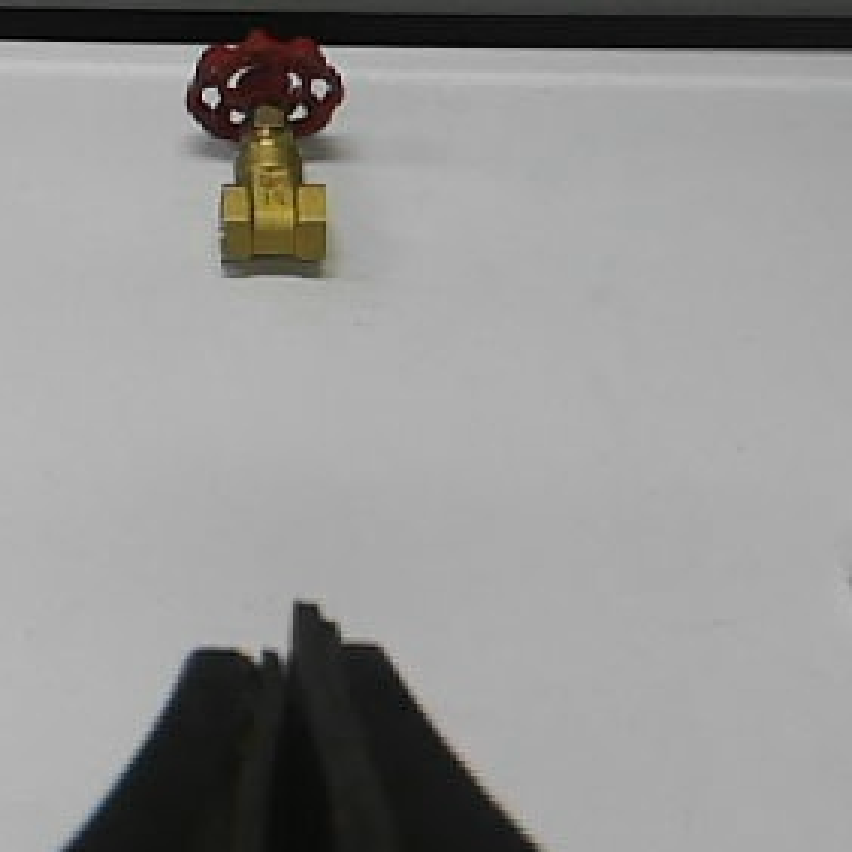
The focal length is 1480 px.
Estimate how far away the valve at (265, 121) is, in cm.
48.3
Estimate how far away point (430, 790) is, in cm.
9.7
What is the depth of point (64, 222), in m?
0.485
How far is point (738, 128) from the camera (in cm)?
53.9
